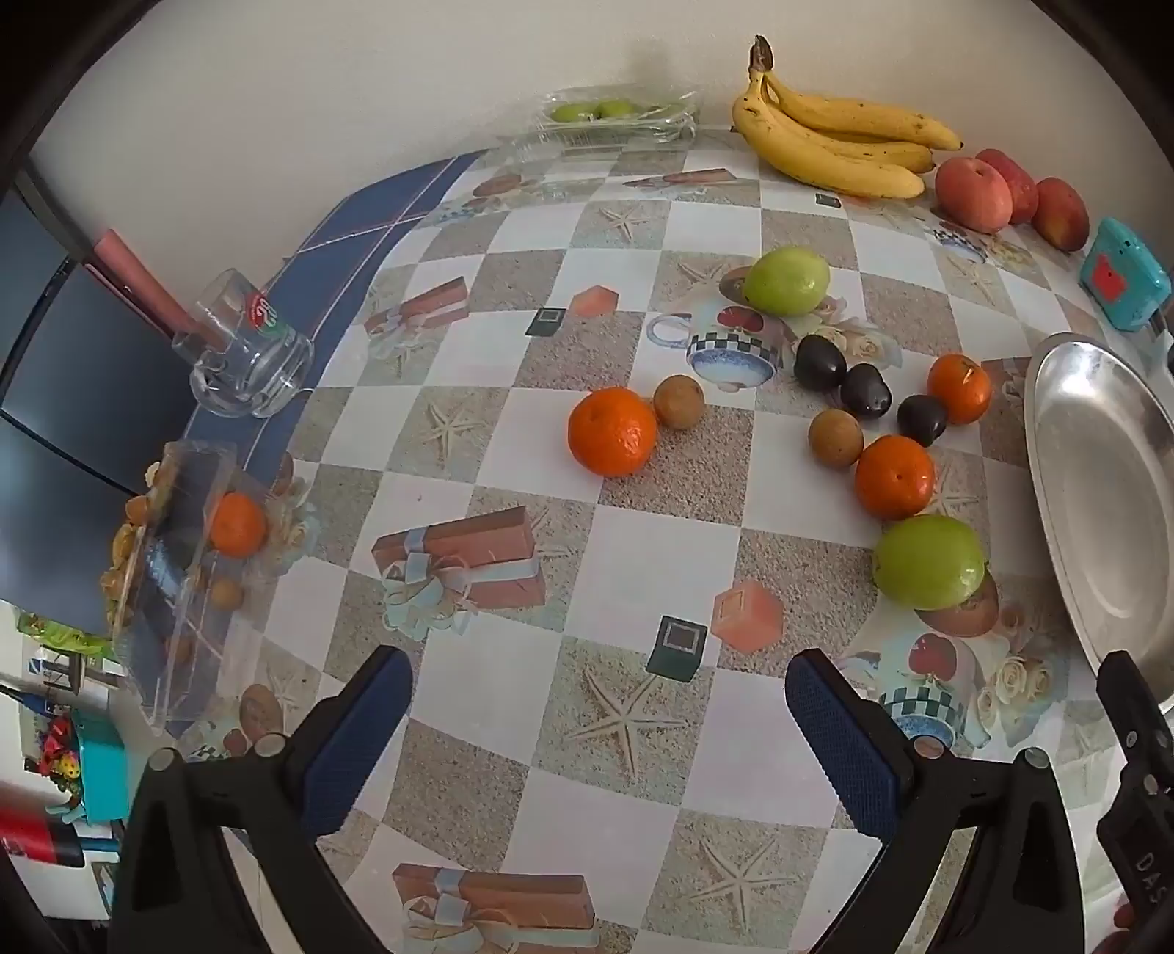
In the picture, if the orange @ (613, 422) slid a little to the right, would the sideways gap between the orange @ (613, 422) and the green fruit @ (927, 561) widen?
No.
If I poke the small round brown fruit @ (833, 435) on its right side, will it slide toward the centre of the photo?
Yes.
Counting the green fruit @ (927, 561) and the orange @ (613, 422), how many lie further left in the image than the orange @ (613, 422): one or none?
None.
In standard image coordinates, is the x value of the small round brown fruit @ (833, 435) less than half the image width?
No.
